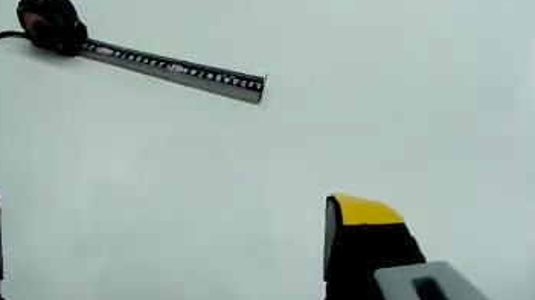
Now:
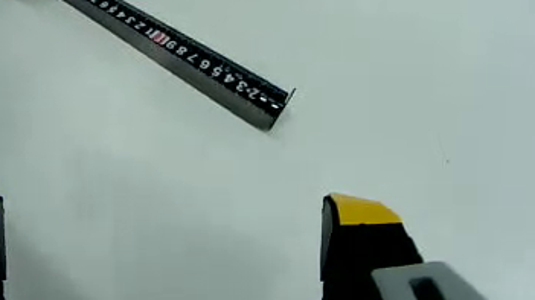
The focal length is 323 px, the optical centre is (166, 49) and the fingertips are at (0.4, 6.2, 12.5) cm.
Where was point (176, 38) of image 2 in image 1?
[187, 66]
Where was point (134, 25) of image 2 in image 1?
[157, 65]
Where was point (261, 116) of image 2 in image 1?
[252, 95]
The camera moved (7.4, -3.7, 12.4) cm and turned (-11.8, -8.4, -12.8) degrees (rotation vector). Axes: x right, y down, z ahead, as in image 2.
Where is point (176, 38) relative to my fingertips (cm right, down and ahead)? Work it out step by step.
Match in image 1: (187, 66)
Lens distortion: small
Without the rotation = (187, 66) rotated by (11.8, 8.4, 12.8) degrees = (239, 9)
Shift in x = 239 - 176 = 63 px
Pixels from centre = 239 - 166 = 73 px
Depth = (focal length × move right - pixels from centre × move ahead) / shift = (323 × 7.4 - 73 × 12.4) / 63 = (2390.2 - 905.2) / 63 = 1485 / 63 = 23.6 cm
Right of the camera = (x - centre x) × depth / focal length = (176 - 166) × 23.6 / 323 = 0.7 cm
Down from the camera = (y - centre y) × depth / focal length = (38 - 49) × 23.6 / 323 = -0.8 cm
Offset = (right, down, depth) - fingertips = (0.7, -0.8, 23.6) - (0.4, 6.2, 12.5) = (0.3, -7.0, 11.1) cm
Would the fingertips close on that exact spot? no
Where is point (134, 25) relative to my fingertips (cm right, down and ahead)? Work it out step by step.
Match in image 1: (157, 65)
Lens distortion: small
Without the rotation = (157, 65) rotated by (11.8, 8.4, 12.8) degrees = (209, 1)
Shift in x = 209 - 134 = 75 px
Pixels from centre = 209 - 166 = 43 px
Depth = (focal length × move right - pixels from centre × move ahead) / shift = (323 × 7.4 - 43 × 12.4) / 75 = (2390.2 - 533.2) / 75 = 1857 / 75 = 24.8 cm
Right of the camera = (x - centre x) × depth / focal length = (134 - 166) × 24.8 / 323 = -2.5 cm
Down from the camera = (y - centre y) × depth / focal length = (25 - 49) × 24.8 / 323 = -1.8 cm
Offset = (right, down, depth) - fingertips = (-2.5, -1.8, 24.8) - (0.4, 6.2, 12.5) = (-2.9, -8.0, 12.3) cm
Would the fingertips close on that exact spot? no
